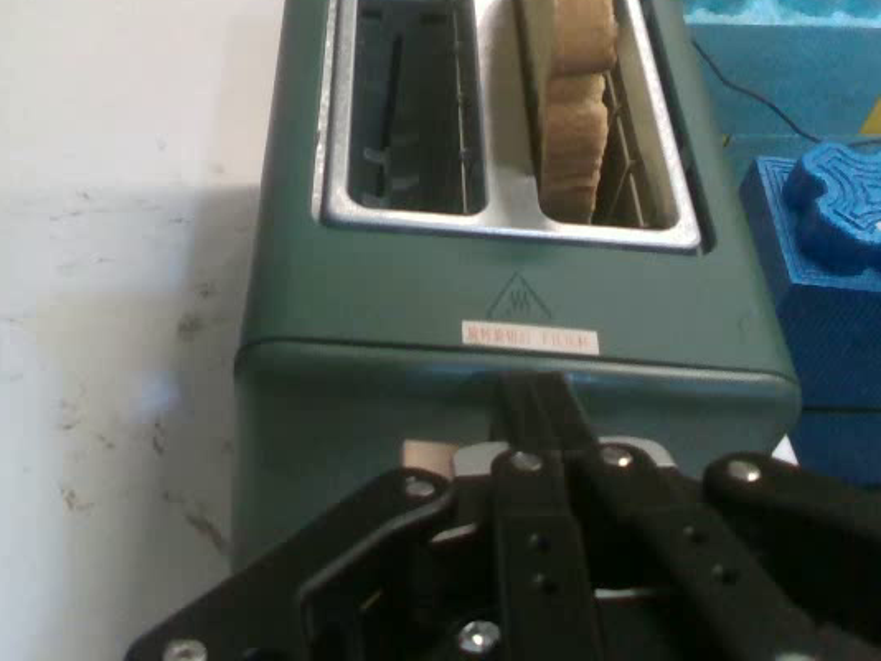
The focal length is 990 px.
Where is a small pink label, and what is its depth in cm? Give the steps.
Position in the image: (533, 338)
Endpoints: (462, 332), (597, 343)
Apparent size = √((597 − 462)² + (343 − 332)²) = 135 px
Real size ≈ 3.0 cm
Distance = focal length × real size / apparent size = 990 × 3.0 / 135 = 22.0 cm
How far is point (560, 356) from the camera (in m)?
0.220
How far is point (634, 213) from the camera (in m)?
0.276
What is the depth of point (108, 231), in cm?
44.1
